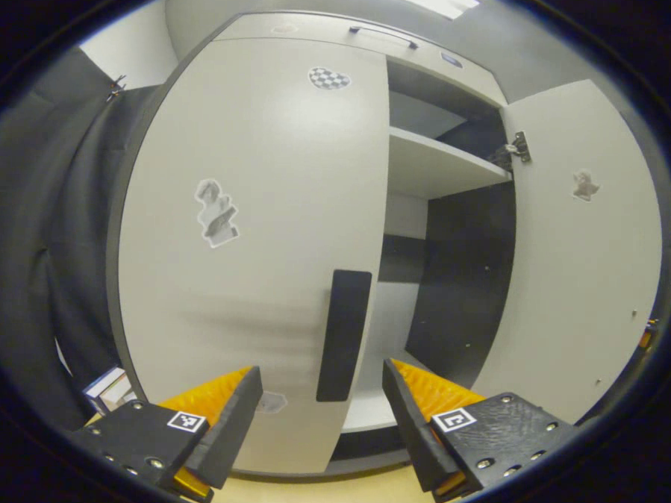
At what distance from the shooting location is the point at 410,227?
55.3cm

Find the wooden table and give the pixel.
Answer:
(322, 497)

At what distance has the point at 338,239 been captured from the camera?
0.210 metres

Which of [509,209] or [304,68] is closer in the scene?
[304,68]

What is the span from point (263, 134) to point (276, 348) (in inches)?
8.87

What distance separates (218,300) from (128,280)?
9.9cm

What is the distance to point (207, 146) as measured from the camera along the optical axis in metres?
0.176

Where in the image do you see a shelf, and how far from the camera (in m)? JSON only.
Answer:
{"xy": [438, 172], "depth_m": 0.351}

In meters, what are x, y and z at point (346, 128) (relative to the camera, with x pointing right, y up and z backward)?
(0.013, 0.137, -0.207)

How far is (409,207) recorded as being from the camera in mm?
549

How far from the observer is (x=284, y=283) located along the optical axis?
201mm

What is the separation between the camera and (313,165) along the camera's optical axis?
0.661ft

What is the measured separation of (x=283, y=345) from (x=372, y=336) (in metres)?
0.411

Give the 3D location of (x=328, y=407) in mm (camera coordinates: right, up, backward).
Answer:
(-5, -199, -216)

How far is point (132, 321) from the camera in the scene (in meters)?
0.164

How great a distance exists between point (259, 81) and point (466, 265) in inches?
18.16

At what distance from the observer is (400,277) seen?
0.558 metres

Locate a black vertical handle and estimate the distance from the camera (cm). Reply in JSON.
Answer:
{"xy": [343, 334], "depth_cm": 17.4}

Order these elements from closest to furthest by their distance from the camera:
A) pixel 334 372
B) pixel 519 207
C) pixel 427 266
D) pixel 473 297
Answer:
pixel 334 372 → pixel 519 207 → pixel 473 297 → pixel 427 266

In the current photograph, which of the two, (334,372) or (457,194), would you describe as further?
(457,194)
